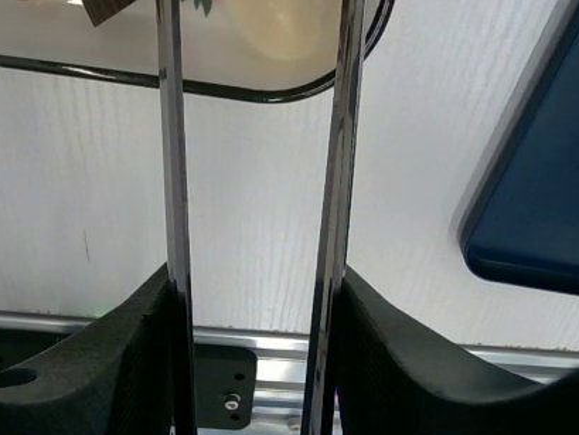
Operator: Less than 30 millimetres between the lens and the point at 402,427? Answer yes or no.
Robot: no
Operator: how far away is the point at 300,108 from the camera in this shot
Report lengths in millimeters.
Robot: 237
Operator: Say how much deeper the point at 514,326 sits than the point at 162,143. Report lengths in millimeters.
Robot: 78
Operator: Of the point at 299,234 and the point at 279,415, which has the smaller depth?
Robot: point at 299,234
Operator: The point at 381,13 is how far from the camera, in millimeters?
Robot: 198
